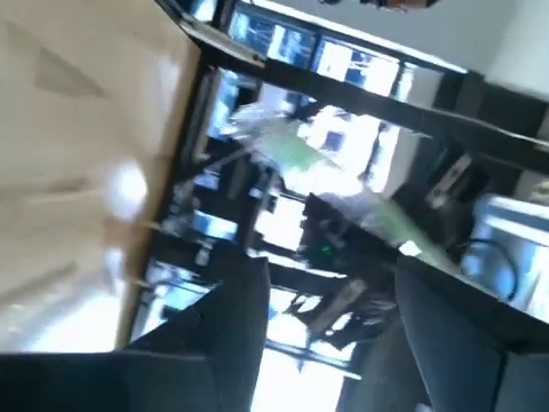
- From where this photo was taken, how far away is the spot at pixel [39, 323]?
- Roughly 41.2 centimeters.
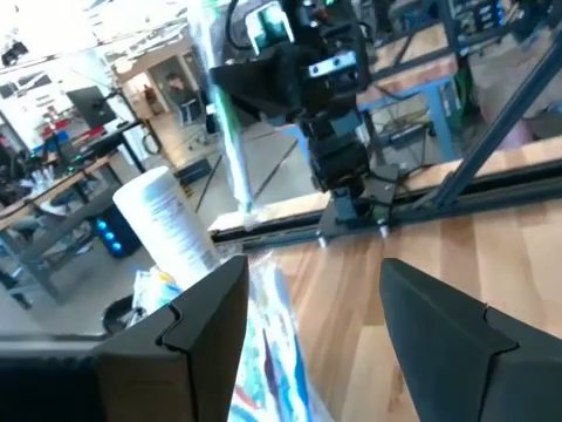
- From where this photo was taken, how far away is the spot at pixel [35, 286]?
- Roughly 352.9 centimeters.
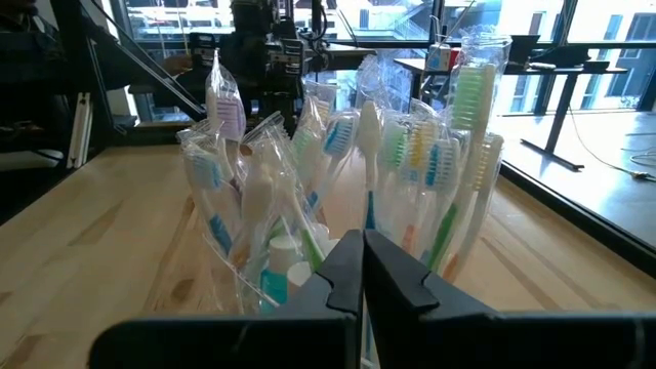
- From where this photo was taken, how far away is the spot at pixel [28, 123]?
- Roughly 66.5 centimeters.
